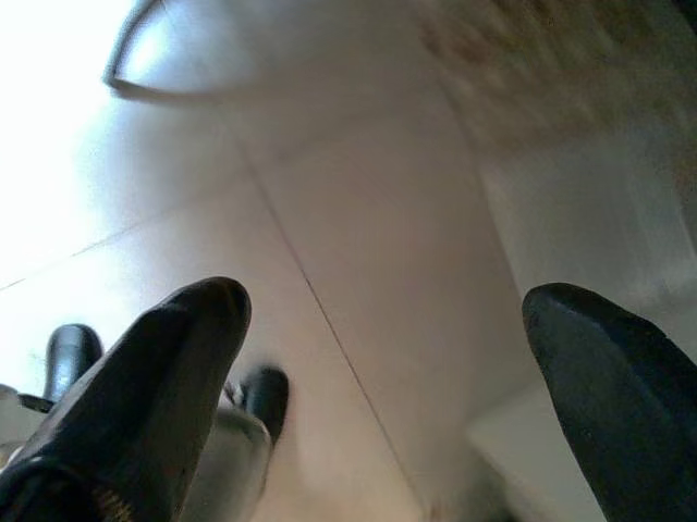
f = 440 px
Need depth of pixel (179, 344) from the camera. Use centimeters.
6.8 centimeters

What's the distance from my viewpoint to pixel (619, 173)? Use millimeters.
796 millimeters

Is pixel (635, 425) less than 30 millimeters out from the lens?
Nope

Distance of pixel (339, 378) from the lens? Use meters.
0.657 meters

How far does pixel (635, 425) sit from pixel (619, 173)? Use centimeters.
88.0 centimeters

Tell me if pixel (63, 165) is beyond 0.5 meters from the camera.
Yep

